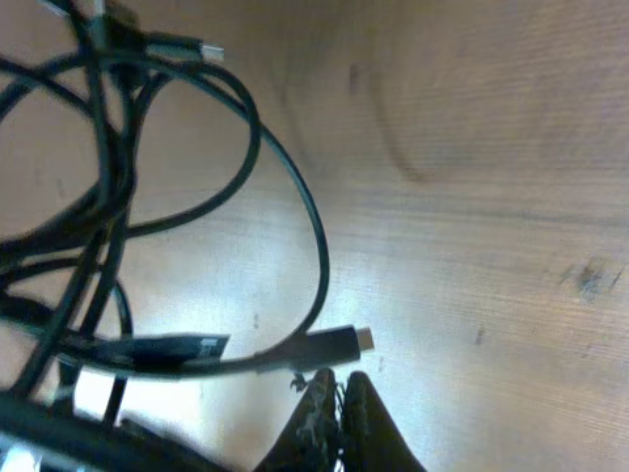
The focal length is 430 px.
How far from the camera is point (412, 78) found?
0.151 m

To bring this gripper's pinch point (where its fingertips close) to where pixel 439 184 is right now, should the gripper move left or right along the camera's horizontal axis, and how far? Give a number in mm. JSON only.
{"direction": "right", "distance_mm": 42}

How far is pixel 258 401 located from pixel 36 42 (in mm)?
305

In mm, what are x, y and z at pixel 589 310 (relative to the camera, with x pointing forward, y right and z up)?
(152, 103, -28)

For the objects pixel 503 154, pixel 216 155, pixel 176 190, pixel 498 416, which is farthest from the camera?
pixel 176 190

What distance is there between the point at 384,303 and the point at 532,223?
0.287ft

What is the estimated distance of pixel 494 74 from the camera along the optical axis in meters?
0.134

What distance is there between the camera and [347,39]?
159 millimetres

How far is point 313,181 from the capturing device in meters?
0.203

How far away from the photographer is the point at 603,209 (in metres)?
0.133

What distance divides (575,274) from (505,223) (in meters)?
0.031

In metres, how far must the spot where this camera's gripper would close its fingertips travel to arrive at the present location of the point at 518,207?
0.098

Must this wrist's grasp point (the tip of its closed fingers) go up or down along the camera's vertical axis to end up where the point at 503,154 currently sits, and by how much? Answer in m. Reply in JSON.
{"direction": "up", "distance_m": 0.063}

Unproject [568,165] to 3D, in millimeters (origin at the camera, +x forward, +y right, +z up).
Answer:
(133, 83, 23)

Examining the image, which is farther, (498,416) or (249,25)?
(498,416)

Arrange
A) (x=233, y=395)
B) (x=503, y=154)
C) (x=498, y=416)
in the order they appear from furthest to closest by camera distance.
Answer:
(x=233, y=395) → (x=498, y=416) → (x=503, y=154)

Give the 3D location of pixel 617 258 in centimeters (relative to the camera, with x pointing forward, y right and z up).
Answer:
(13.7, 10.4, -0.8)

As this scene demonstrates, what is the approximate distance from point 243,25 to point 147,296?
0.891ft

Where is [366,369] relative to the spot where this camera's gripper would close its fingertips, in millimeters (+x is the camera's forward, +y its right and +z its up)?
(155, 24, -44)

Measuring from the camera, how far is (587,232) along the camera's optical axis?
0.457 feet

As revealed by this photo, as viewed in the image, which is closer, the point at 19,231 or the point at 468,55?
the point at 468,55

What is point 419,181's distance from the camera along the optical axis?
0.555 ft

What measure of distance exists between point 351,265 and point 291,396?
153 mm

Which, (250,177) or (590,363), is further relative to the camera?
(250,177)

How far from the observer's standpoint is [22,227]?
1.619 feet

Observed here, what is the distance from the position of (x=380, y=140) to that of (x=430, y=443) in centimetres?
18.5

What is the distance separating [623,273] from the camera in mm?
138
